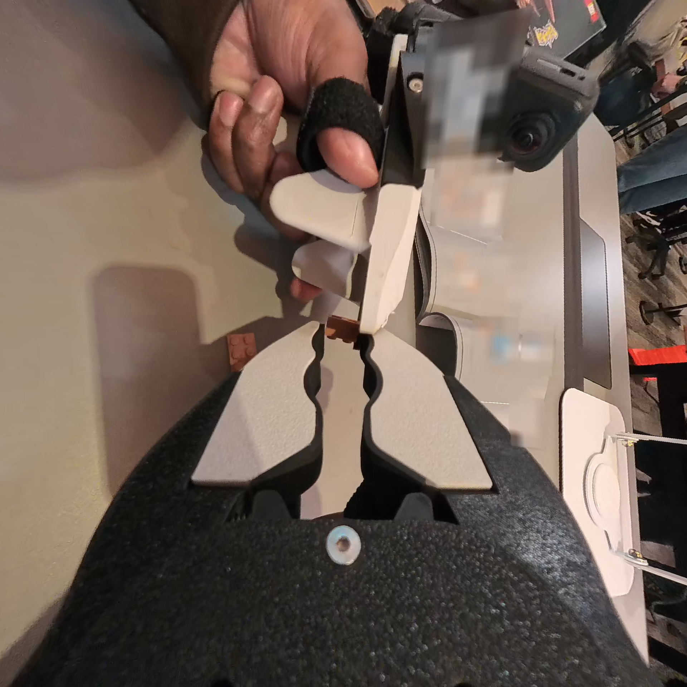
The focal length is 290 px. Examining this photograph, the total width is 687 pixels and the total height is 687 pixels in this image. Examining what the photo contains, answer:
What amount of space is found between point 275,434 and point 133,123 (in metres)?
0.207

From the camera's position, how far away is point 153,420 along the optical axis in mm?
153

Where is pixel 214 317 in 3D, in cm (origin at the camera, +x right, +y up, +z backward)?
(-7.8, 1.6, -17.5)

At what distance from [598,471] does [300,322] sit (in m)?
0.404

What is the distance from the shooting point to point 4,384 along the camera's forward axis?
5.06 inches

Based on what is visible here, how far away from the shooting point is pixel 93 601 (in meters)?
0.046

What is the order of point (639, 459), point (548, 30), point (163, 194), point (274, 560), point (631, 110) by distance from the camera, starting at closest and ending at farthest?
point (274, 560), point (163, 194), point (548, 30), point (639, 459), point (631, 110)

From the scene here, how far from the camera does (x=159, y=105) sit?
0.579 ft

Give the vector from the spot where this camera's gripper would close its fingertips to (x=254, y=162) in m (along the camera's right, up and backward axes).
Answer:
(-0.045, 0.084, -0.003)

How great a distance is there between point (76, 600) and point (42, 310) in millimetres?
149

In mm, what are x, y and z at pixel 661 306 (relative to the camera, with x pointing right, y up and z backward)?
(3485, 410, -3163)

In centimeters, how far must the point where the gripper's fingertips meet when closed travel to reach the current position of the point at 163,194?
13.6

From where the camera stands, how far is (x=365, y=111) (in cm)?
10.8

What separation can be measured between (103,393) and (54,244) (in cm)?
7.8

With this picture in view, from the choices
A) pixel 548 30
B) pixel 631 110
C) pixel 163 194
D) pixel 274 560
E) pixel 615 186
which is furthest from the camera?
pixel 631 110

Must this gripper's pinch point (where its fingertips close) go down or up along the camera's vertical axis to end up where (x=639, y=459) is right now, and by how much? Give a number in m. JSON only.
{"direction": "down", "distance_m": 0.607}

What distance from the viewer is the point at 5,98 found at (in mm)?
142

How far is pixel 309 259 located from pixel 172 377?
102 millimetres

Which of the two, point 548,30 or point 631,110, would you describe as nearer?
point 548,30

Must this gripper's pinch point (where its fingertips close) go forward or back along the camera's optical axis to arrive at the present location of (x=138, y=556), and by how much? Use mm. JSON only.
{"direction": "back", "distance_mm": 93}

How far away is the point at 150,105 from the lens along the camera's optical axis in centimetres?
17.4

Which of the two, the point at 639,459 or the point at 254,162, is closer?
the point at 254,162

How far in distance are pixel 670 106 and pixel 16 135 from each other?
2.409m

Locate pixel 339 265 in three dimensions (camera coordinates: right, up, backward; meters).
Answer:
(-0.002, 0.045, -0.165)

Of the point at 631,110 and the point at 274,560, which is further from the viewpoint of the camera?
the point at 631,110

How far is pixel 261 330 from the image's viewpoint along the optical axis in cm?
18.8

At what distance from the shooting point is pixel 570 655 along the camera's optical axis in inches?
1.56
